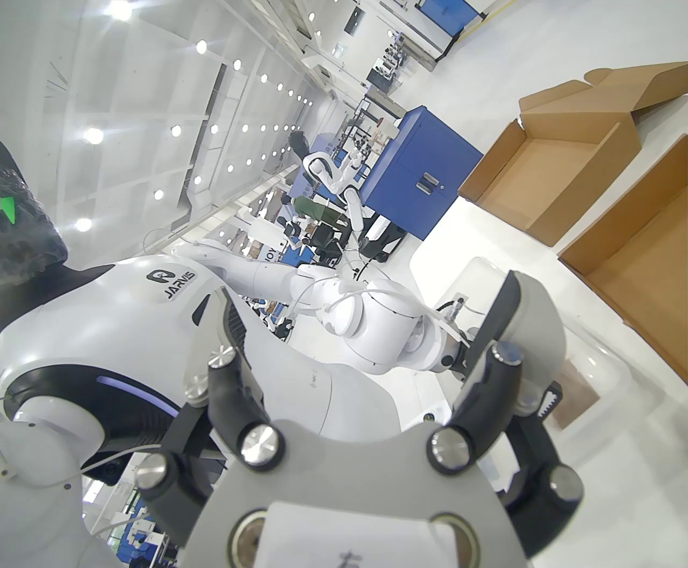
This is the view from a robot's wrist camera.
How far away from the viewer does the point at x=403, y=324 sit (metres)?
The point at x=403, y=324 sits about 0.285 metres away.

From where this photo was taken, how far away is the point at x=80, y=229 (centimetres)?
285.8 centimetres from the camera.

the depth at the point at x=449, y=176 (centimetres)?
Looks like 141.2 centimetres.

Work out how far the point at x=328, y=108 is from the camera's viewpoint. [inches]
I'd estimate 212.5 inches.

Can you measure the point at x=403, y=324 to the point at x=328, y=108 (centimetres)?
Approximately 619.8 centimetres.

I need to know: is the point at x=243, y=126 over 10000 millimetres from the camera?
no

